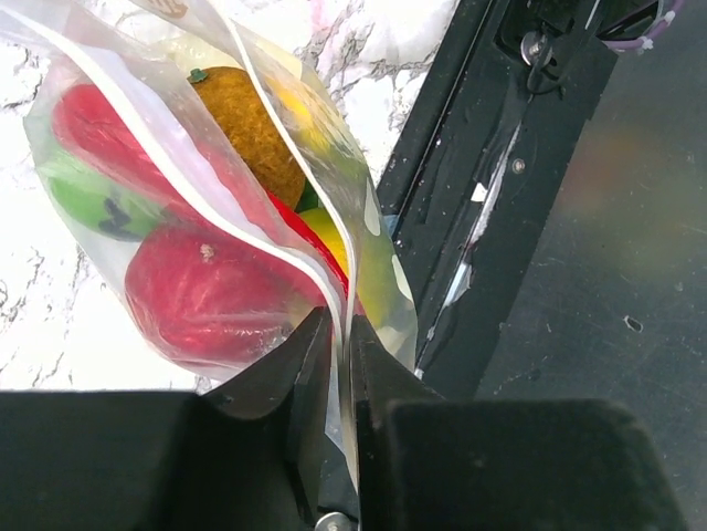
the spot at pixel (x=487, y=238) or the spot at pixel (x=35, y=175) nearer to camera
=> The spot at pixel (x=35, y=175).
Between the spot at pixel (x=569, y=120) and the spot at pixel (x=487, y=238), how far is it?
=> 0.131 metres.
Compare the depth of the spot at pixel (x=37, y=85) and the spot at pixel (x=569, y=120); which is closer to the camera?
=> The spot at pixel (x=37, y=85).
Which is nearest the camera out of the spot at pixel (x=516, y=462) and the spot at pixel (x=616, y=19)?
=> The spot at pixel (x=516, y=462).
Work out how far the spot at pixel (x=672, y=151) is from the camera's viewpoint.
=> 0.412 metres.
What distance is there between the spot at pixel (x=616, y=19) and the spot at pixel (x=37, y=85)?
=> 0.464 metres.
